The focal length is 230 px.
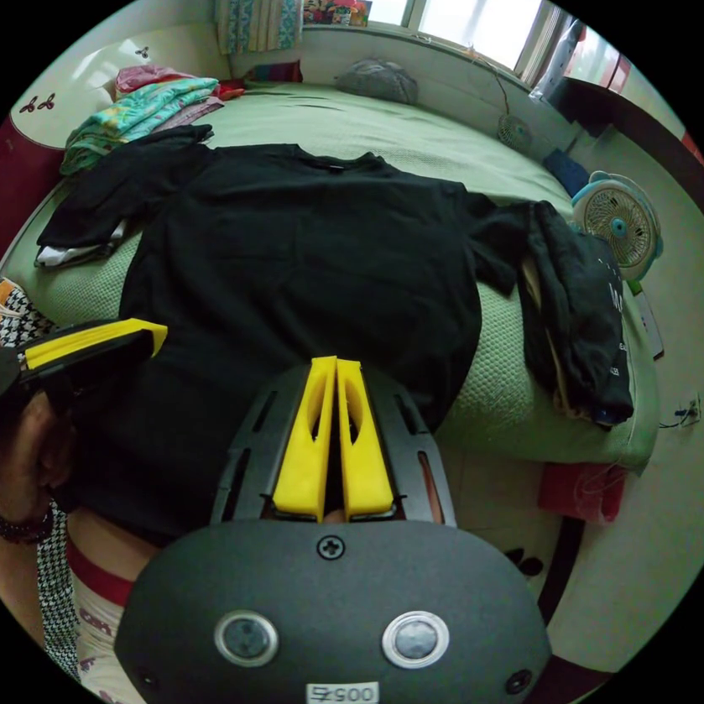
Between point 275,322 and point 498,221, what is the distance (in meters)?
0.384

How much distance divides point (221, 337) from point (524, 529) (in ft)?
3.979

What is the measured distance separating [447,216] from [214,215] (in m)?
0.364

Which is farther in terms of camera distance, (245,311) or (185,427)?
(245,311)

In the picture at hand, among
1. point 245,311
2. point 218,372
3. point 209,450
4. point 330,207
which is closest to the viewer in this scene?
point 209,450

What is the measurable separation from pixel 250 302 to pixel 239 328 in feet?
0.107

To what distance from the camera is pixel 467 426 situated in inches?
10.39

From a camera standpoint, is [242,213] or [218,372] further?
[242,213]

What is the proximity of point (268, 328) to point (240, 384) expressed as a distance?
64mm

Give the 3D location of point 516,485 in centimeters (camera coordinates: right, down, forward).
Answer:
(66.8, 51.3, 70.9)

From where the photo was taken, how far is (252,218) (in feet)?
0.941

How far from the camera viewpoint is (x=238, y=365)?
0.699 ft

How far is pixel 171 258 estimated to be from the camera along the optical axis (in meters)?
0.250

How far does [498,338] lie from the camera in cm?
27.0

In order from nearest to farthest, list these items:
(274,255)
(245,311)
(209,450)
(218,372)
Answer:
(209,450), (218,372), (245,311), (274,255)

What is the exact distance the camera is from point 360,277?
0.871 ft

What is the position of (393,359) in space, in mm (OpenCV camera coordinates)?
(42, 7, 238)

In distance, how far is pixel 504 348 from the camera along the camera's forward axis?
26.7cm

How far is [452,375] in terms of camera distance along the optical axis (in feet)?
0.802

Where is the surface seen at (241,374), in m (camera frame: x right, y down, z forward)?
(-0.106, 0.021, 0.209)

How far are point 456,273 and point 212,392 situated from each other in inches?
12.66

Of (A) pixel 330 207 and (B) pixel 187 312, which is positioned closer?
(B) pixel 187 312

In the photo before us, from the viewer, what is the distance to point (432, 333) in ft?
0.823
